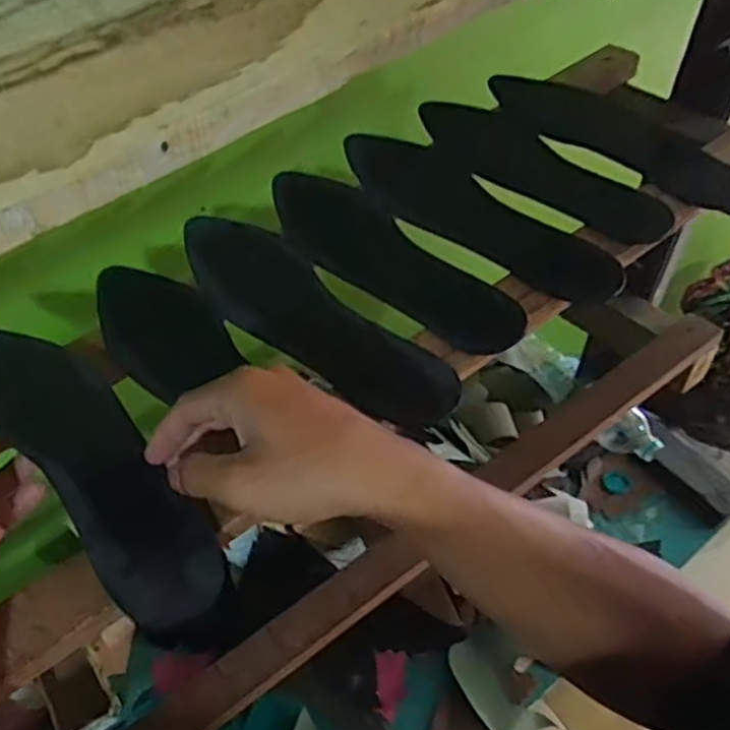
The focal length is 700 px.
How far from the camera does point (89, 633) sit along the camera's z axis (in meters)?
0.337

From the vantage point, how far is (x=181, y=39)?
10.02 inches

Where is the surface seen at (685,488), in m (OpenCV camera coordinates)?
(0.386, 0.152, 0.894)

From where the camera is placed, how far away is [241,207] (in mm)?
694

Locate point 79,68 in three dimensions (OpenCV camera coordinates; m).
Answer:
(-0.101, -0.104, 0.243)

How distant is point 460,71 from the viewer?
756mm

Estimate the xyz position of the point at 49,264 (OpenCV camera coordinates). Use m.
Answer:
(-0.281, -0.089, 0.602)

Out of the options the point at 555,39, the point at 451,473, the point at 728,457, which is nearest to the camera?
the point at 451,473

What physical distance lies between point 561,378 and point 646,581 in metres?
0.647

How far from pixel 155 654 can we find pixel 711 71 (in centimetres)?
80.0

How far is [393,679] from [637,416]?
0.434 meters

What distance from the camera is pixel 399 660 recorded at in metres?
0.773

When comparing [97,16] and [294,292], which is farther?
[294,292]

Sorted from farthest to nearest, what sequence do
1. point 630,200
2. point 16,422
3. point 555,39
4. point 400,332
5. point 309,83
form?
point 555,39
point 630,200
point 400,332
point 16,422
point 309,83

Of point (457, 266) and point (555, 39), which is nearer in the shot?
point (457, 266)

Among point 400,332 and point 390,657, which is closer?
point 400,332

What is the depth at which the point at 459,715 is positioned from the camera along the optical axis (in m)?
0.750

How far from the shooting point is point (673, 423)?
4.790 feet

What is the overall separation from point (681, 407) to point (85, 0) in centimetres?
138.9

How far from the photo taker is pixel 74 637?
0.335m

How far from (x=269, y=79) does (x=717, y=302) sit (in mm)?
1398

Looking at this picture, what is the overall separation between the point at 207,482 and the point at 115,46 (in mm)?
180

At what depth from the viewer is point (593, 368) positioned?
930 millimetres
